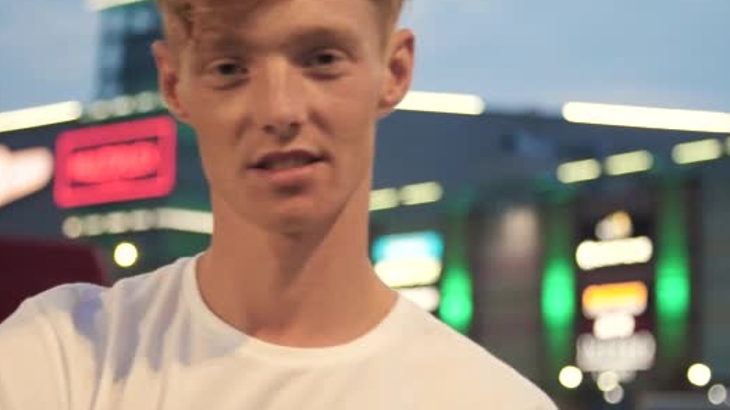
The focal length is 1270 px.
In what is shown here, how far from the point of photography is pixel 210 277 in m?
1.21

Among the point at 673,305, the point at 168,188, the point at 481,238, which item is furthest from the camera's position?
the point at 168,188

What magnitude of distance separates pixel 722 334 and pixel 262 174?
1689cm

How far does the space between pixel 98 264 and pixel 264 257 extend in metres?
0.73

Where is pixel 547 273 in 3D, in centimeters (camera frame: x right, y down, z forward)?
(269, 101, 1885)

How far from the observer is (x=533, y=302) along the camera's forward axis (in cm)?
1934

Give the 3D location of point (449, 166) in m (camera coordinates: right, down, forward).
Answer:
(1.64, -0.75, 24.69)

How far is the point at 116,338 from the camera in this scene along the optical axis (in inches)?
45.9

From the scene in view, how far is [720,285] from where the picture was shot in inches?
671

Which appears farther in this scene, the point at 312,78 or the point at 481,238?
the point at 481,238

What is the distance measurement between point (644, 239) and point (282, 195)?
54.0 ft

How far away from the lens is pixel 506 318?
1977 centimetres

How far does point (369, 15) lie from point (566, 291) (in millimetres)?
17562

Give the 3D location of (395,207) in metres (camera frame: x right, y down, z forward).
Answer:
(0.51, 0.05, 21.09)

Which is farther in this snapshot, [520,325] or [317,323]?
[520,325]

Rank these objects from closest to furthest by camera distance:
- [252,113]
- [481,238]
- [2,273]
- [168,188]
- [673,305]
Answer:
[252,113] < [2,273] < [673,305] < [481,238] < [168,188]

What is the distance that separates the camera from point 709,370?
17.3 m

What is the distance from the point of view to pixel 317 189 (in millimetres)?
1087

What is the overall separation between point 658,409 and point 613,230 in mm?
8087

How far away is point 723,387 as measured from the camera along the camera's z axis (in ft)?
56.5

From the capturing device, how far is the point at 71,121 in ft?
91.3

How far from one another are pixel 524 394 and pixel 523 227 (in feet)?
60.4

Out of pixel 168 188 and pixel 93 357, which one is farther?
pixel 168 188
